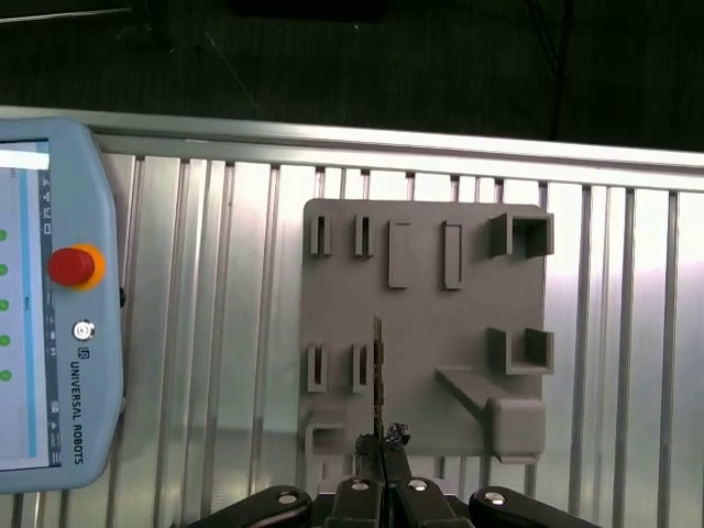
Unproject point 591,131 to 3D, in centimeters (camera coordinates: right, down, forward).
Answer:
(67.5, -38.7, 121.7)

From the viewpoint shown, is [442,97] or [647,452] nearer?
[647,452]

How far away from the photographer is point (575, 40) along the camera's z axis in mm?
1232

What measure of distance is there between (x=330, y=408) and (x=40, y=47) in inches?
54.47

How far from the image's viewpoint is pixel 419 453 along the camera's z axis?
1.213ft

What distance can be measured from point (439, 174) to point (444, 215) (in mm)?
39

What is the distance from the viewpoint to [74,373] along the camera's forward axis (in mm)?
336

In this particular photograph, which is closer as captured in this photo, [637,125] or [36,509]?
[36,509]

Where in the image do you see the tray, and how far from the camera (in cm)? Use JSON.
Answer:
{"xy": [462, 330], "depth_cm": 37.2}

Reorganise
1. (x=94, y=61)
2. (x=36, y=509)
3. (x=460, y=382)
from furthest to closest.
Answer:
(x=94, y=61) → (x=36, y=509) → (x=460, y=382)

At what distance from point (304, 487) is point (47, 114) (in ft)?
1.281

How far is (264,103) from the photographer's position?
1202 mm

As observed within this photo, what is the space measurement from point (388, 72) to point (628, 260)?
1.000m

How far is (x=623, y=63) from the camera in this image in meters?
1.233

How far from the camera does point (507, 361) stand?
33.2 cm

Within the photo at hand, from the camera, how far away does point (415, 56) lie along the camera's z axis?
47.87 inches

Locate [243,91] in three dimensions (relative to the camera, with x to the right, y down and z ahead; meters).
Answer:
(-0.301, -0.490, 1.201)

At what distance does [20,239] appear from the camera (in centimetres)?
34.1
